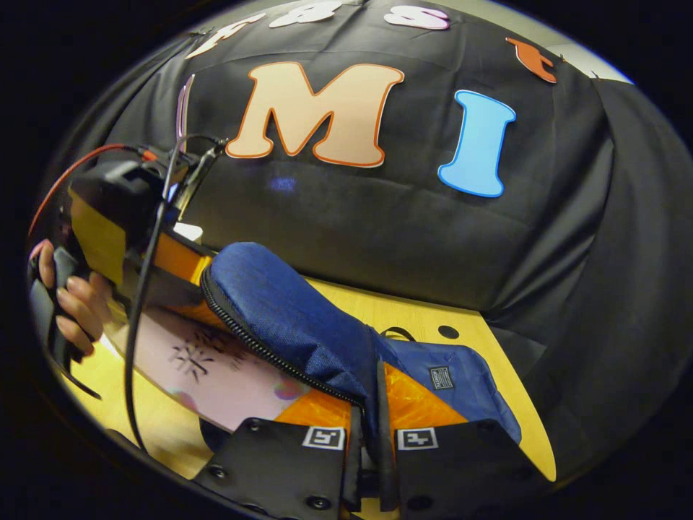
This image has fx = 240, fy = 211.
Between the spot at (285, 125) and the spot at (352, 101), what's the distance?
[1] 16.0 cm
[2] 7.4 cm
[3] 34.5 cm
1
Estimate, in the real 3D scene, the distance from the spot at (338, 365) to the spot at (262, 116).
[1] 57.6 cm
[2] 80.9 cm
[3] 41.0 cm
1
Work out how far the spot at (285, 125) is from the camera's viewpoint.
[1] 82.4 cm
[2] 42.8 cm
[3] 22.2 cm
2
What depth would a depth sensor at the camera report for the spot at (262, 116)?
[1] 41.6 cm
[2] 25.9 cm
1
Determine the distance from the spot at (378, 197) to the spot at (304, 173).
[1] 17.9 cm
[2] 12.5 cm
1
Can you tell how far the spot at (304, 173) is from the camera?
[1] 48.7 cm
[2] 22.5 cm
1
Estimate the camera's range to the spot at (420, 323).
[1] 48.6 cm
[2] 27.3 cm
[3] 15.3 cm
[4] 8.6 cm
1
